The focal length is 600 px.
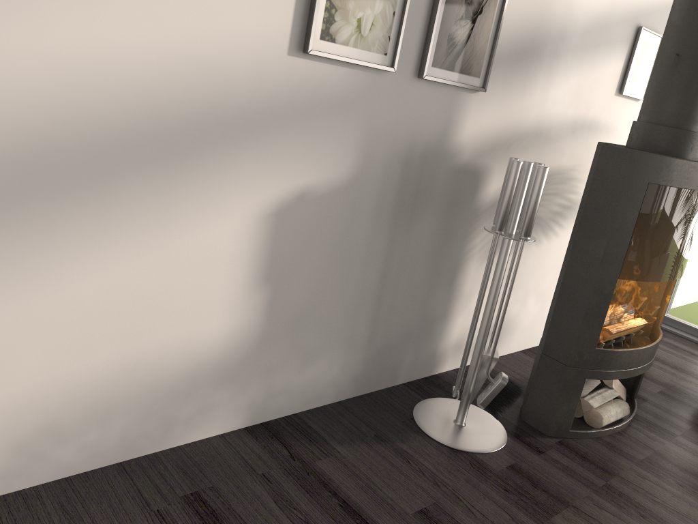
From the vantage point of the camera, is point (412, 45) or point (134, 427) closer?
point (134, 427)

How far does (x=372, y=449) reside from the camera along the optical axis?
225cm

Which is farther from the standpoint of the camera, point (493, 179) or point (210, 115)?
point (493, 179)

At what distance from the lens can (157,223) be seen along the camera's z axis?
1754 millimetres

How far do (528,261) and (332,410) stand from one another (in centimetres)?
138

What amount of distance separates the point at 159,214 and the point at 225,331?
19.5 inches

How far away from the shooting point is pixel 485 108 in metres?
2.56

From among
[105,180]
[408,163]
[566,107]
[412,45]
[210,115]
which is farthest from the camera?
[566,107]

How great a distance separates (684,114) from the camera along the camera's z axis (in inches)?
95.2

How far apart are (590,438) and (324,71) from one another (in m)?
1.93

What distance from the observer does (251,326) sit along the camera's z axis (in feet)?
6.91

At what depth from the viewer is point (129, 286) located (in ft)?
5.77

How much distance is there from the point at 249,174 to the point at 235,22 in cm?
45

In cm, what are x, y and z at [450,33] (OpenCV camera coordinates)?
(38, -77, 226)

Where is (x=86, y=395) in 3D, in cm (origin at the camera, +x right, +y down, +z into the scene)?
(-77, 46, 178)

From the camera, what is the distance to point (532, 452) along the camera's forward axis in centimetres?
244

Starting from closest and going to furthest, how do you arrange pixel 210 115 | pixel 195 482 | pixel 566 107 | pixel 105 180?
pixel 105 180, pixel 210 115, pixel 195 482, pixel 566 107

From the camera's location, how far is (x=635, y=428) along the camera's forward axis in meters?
2.80

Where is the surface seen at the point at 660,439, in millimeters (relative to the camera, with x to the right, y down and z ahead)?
(1414, 913, 2744)

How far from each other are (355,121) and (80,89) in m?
0.93

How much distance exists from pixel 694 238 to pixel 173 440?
2262mm

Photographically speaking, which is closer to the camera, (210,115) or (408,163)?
(210,115)

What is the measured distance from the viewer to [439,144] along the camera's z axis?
8.02ft
